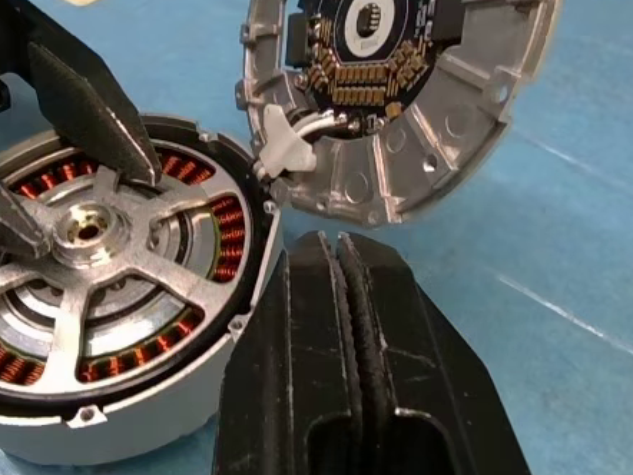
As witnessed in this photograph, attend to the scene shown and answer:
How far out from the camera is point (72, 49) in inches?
5.75

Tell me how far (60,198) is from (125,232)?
1.01 inches

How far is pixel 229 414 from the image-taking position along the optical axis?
0.203ft

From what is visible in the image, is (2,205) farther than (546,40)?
Yes

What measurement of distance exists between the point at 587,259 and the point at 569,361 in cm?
3.6

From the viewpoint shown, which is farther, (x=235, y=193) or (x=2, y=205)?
(x=235, y=193)

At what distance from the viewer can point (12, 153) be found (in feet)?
0.48

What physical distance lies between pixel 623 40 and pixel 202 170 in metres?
0.20

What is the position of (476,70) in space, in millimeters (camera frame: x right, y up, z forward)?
(28, 29, 99)

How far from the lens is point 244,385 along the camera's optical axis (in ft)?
0.21

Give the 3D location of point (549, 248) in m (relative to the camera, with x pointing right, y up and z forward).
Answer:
(0.070, -0.003, 0.178)

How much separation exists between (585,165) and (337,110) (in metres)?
0.11

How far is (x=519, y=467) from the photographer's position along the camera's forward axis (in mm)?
59

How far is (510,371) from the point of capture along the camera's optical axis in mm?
153

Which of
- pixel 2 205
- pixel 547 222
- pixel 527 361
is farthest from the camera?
pixel 547 222

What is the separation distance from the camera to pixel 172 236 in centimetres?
13.5

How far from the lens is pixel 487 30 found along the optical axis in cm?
9.8

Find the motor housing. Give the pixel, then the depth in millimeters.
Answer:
[72,427], 106 millimeters
